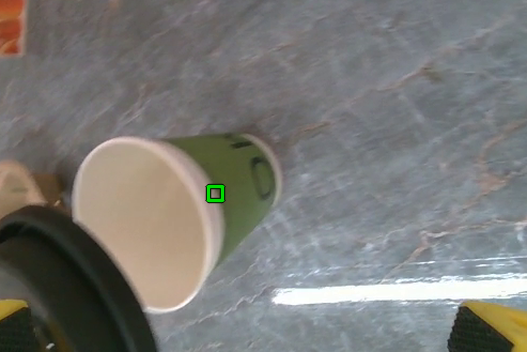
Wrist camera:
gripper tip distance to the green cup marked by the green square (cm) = 11
